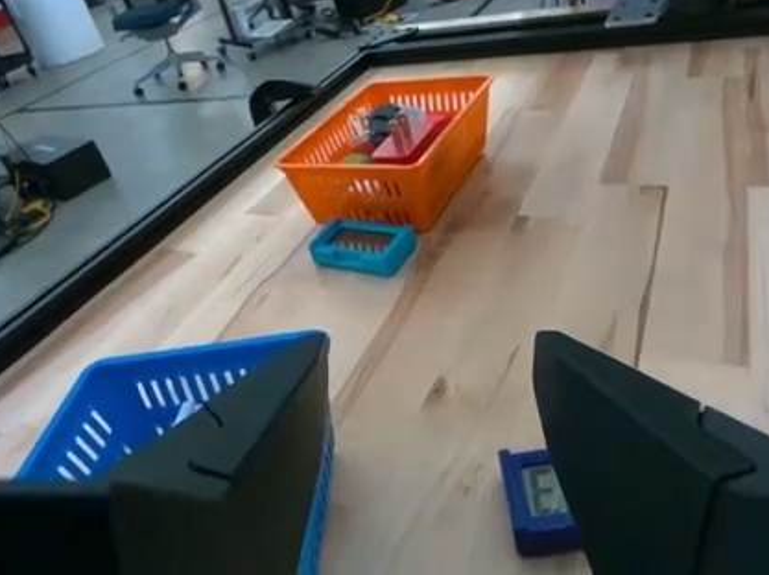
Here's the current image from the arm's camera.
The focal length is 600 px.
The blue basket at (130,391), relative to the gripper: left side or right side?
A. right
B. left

B

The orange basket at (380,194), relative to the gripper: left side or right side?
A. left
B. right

A

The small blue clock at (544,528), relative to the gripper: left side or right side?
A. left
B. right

B

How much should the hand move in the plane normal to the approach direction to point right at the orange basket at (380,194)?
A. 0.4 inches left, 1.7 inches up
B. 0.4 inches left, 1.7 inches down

B

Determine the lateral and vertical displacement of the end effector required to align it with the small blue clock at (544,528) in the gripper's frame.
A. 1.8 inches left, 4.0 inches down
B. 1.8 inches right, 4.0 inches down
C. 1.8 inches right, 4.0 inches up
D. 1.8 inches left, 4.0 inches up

B

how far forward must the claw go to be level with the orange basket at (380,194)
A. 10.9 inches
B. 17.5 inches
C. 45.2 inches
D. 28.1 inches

A

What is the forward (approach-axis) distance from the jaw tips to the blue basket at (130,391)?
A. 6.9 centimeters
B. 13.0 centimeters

B

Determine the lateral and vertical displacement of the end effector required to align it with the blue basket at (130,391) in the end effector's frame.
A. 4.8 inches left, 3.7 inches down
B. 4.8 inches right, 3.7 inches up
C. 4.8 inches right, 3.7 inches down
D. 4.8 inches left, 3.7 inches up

A

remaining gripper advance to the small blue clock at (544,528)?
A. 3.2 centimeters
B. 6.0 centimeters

B

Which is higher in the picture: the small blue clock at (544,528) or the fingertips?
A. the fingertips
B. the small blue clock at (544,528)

A

